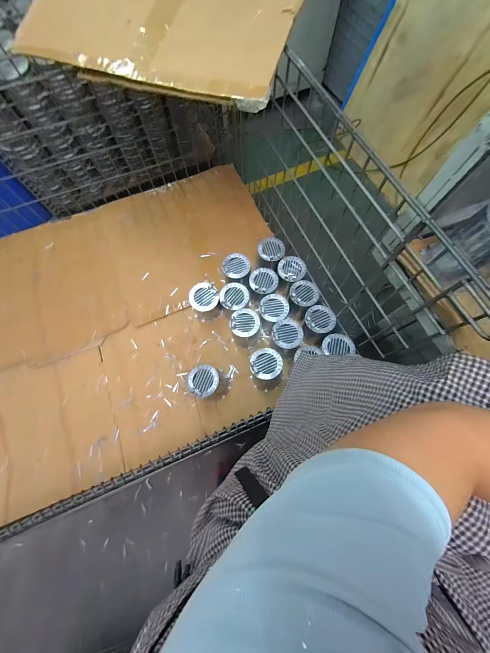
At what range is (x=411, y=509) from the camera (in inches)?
6.39

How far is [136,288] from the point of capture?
864 mm

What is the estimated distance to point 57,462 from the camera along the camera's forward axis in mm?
702

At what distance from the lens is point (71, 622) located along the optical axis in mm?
901

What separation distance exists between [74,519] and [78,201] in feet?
4.815

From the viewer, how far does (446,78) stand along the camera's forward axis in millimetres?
1050

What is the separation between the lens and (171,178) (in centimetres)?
103.6

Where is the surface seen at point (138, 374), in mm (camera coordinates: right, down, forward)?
(-338, 151, 787)

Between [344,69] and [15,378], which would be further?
[344,69]

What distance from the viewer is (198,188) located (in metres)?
1.026

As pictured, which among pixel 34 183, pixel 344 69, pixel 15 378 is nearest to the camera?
pixel 15 378

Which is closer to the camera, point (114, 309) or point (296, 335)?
point (296, 335)

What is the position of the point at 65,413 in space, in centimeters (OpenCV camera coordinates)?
(-54.1, 26.3, 75.0)

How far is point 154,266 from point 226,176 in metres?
0.501

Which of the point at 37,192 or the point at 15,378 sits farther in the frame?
the point at 37,192

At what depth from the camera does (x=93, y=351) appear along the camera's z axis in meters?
0.809

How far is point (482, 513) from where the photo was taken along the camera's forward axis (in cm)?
26.2

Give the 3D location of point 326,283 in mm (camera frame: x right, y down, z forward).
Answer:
(232, -123, 706)

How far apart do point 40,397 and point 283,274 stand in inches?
33.09

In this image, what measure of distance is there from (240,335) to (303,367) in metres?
0.195

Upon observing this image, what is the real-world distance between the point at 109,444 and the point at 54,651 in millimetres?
875

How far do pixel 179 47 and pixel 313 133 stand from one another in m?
0.455

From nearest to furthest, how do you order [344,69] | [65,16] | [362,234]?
[362,234] → [65,16] → [344,69]
